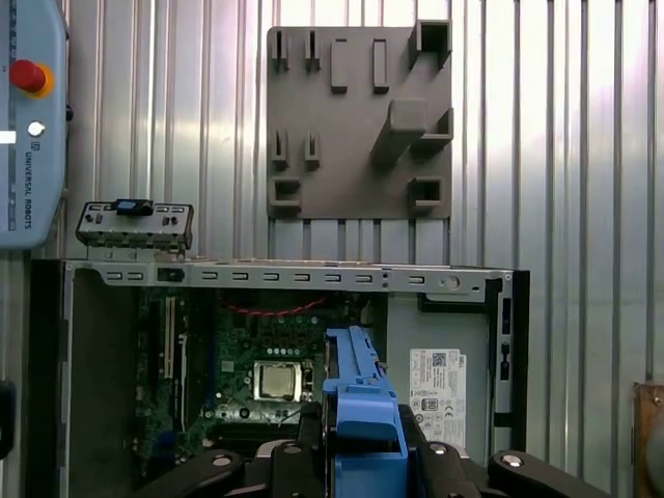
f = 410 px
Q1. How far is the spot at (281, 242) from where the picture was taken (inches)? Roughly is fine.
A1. 18 in.

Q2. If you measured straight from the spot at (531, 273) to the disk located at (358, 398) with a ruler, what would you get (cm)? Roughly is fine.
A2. 41 cm.

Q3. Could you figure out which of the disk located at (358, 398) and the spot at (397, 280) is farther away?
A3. The spot at (397, 280).

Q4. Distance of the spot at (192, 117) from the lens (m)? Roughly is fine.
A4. 0.46 m.

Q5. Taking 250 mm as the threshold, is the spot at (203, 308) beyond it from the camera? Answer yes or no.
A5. Yes.

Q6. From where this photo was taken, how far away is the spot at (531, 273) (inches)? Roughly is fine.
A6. 18 in.

